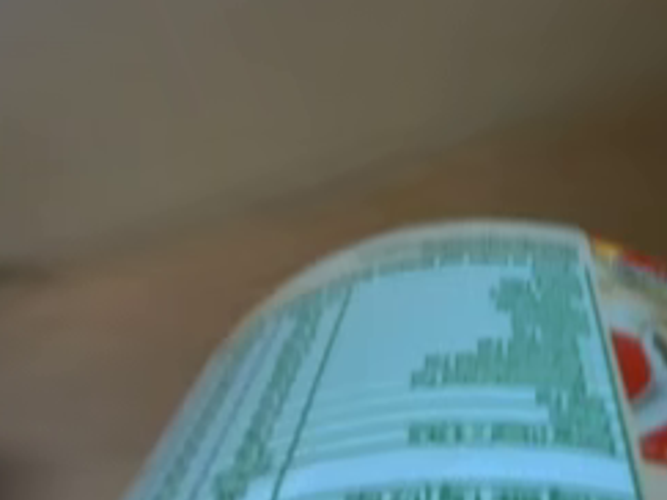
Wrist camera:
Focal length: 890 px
### Now find how far the surface at (588, 125) is from the surface at (23, 410).
[A] 49.9 centimetres
[B] 30.7 centimetres
[C] 80.9 centimetres
[B] 30.7 centimetres

### Say the depth of the surface at (583, 168).
[A] 10.4 centimetres
[B] 96.6 centimetres
[C] 21.8 centimetres
[D] 45.9 centimetres
[D] 45.9 centimetres

### Which one is deeper in the image, the surface at (613, 171) or the surface at (605, 317)?
[A] the surface at (613, 171)
[B] the surface at (605, 317)
[A] the surface at (613, 171)

### Under 20 centimetres from the camera, the surface at (133, 454)?
[A] No
[B] Yes
[A] No

### depth of the surface at (580, 303)
[A] 7.5 centimetres
[B] 3.7 centimetres
[A] 7.5 centimetres

### Would you say the surface at (23, 410) sits under 20 centimetres away from the camera?
[A] Yes
[B] No
[B] No

### For this image, determine the depth of the surface at (588, 125).
[A] 90.7 centimetres
[B] 23.2 centimetres
[C] 45.9 centimetres
[C] 45.9 centimetres

